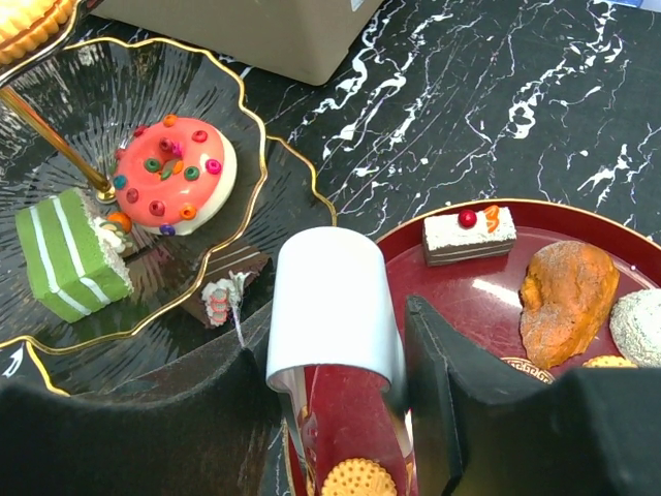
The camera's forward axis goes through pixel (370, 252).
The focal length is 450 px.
With x right, y down, z forward as the camera axes, give the position of the pink donut relative to the gripper's fingertips in cm.
-9.4, -5.4, 8.2

Position of the green layered cake w.r.t. the fingertips, camera axes x right, y down, z forward, in cm.
-13.3, -1.0, 6.3

